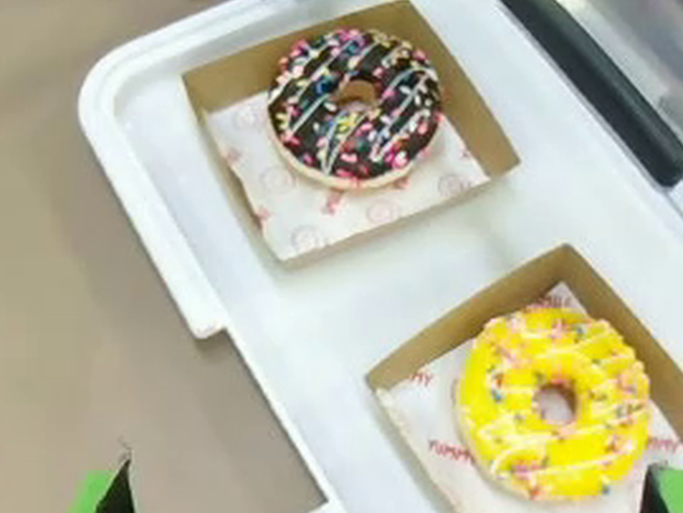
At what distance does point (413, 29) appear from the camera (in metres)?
0.507

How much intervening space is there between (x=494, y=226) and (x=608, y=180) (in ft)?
0.248

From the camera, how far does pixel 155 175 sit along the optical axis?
1.583 ft

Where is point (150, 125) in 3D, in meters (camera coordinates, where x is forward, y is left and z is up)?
(0.494, 0.105, 0.072)

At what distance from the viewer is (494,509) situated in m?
0.413

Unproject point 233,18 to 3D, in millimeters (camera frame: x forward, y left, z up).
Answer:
(516, 63, 137)

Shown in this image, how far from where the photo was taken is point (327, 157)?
0.469m

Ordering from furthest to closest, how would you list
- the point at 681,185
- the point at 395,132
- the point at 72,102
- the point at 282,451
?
the point at 72,102 → the point at 395,132 → the point at 282,451 → the point at 681,185

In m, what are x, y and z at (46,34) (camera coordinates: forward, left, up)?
(0.539, 0.183, 0.137)

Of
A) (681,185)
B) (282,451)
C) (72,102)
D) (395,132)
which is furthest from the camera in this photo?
(72,102)

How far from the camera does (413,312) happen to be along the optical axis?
1.511ft

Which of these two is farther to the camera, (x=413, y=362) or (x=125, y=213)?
(x=125, y=213)

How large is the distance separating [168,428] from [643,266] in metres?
0.263

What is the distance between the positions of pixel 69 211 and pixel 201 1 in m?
0.163

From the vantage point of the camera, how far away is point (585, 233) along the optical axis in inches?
19.10

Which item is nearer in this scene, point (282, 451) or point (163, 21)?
point (282, 451)

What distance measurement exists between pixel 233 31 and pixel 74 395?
0.223 metres

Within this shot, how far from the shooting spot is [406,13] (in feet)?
1.672

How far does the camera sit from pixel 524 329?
1.395 ft

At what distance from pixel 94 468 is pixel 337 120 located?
21.5cm

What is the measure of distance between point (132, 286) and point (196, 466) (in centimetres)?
10.0

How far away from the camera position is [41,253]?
0.472 m
